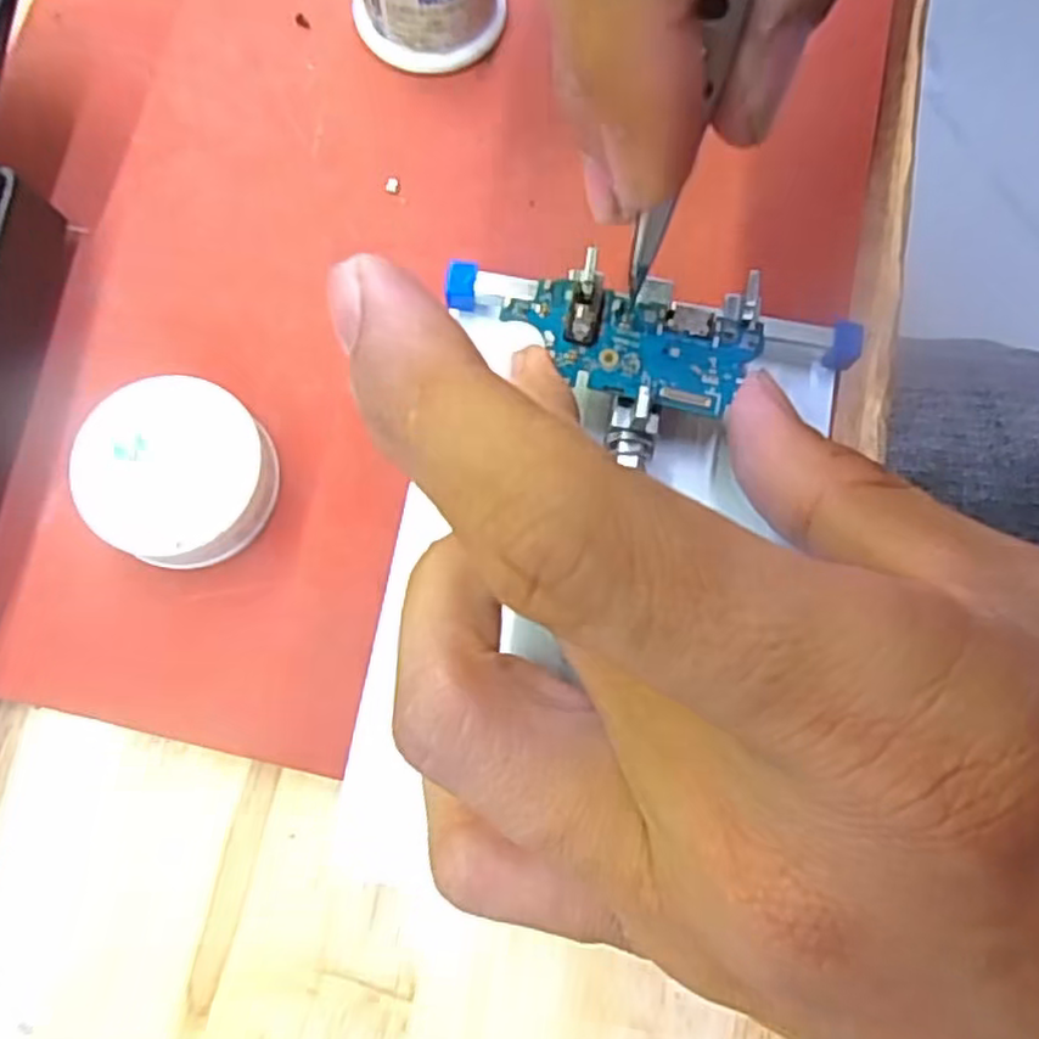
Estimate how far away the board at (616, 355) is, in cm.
15.5
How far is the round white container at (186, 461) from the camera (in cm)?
15.9
